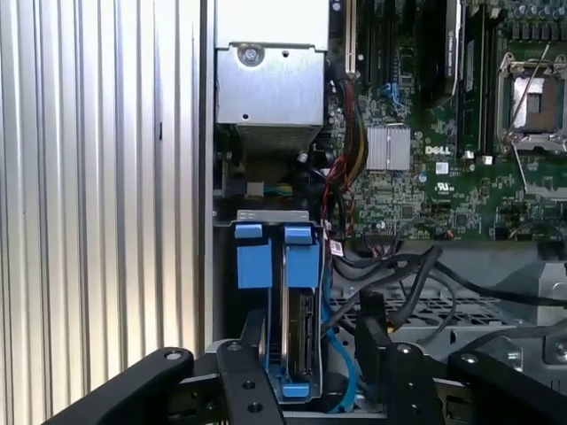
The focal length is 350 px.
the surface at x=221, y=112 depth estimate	202 millimeters.
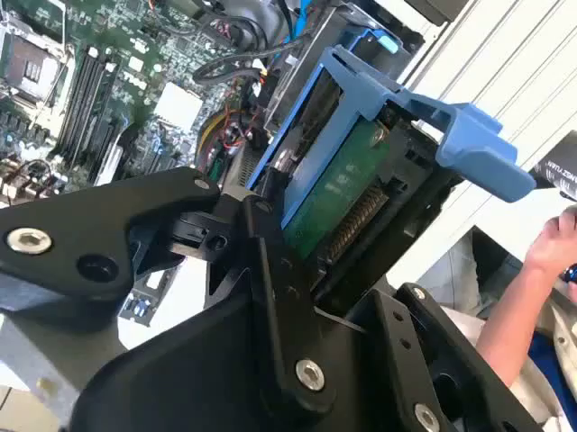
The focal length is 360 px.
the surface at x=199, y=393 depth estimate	59 millimeters.
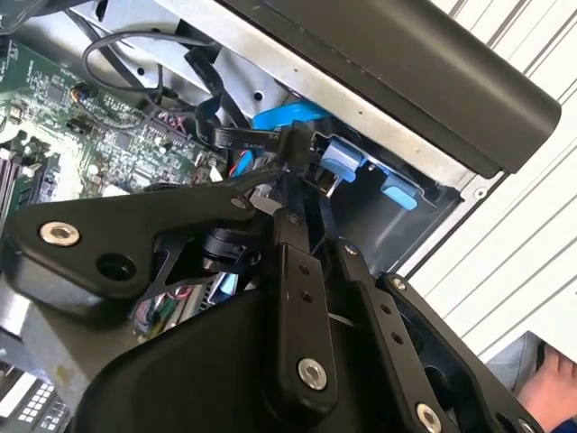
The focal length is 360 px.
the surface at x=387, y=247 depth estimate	195 millimeters.
